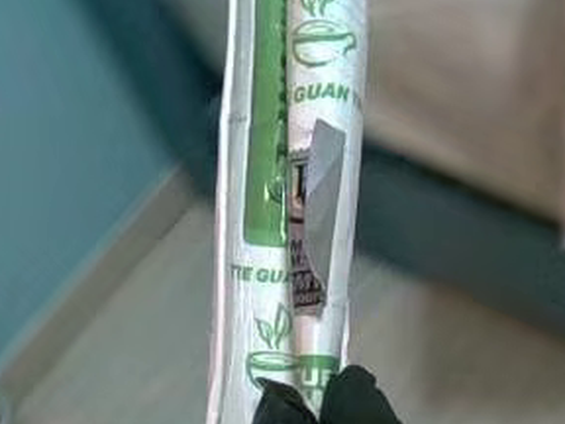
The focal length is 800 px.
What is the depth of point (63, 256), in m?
1.007
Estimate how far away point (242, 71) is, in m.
0.130
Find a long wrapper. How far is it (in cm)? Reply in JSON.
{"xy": [289, 116], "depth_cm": 12.5}
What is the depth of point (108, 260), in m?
1.060
